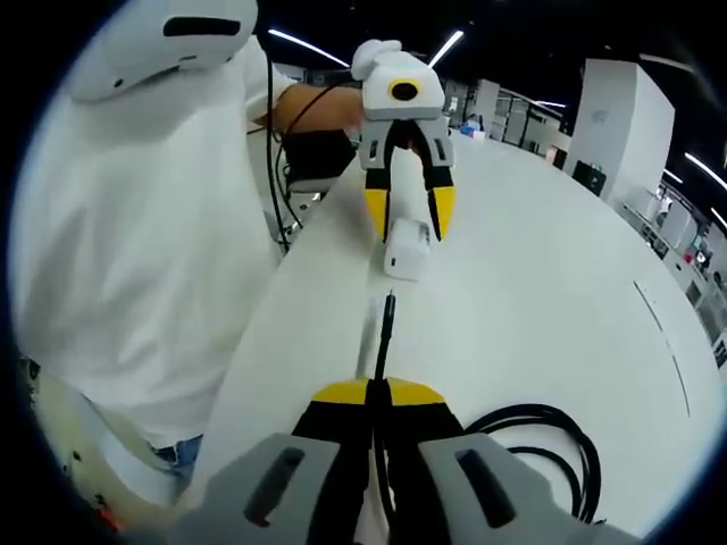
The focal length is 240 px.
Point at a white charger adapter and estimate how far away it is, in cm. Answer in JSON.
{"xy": [410, 239], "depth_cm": 19.5}
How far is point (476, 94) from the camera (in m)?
4.03
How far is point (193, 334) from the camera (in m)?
0.14
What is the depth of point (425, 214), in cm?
30.8
